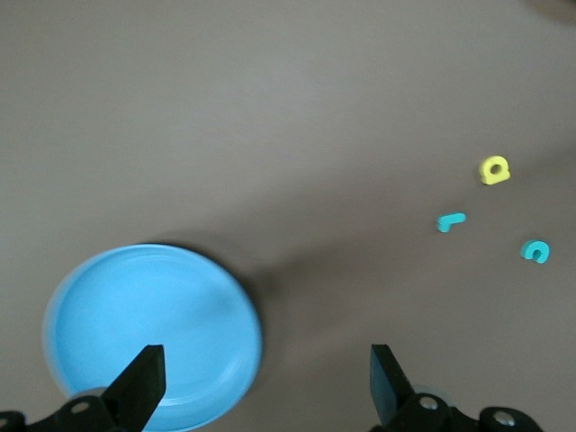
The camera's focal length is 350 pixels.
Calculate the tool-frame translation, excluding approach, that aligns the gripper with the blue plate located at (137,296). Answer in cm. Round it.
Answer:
left: 14 centimetres / down: 3 centimetres
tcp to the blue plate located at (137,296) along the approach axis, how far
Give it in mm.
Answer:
174 millimetres
